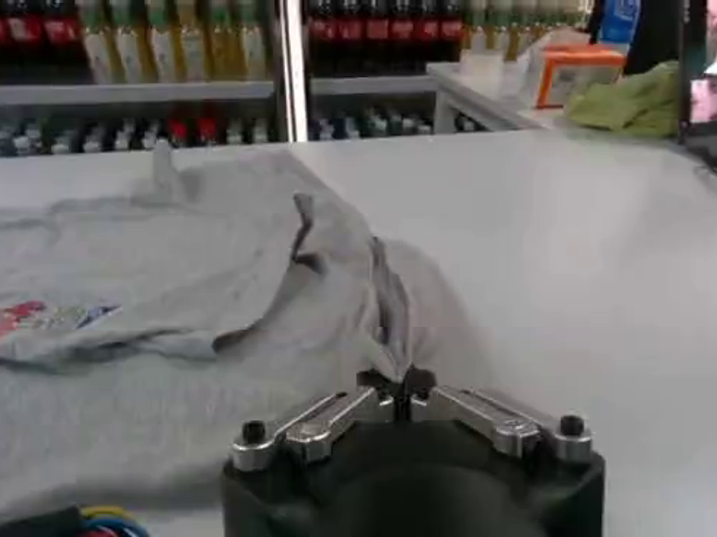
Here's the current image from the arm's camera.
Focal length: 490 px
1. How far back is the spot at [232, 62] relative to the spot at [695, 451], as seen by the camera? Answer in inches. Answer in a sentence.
In this image, the spot at [232, 62] is behind the spot at [695, 451] by roughly 40.9 inches.
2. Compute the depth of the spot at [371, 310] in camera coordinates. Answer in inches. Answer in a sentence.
From the viewpoint of this photo, the spot at [371, 310] is 11.7 inches away.
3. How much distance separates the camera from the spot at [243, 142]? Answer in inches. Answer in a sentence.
From where the picture was taken, the spot at [243, 142] is about 54.4 inches away.
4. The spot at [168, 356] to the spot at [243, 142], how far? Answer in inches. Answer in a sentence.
The spot at [168, 356] and the spot at [243, 142] sit about 47.2 inches from each other.
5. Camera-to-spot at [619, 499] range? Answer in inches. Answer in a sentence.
The depth of the spot at [619, 499] is 8.2 inches.
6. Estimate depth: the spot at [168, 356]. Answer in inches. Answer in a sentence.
Judging by eye, the spot at [168, 356] is 10.8 inches from the camera.
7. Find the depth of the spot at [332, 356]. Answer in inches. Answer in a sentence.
The z-distance from the camera to the spot at [332, 356] is 10.6 inches.
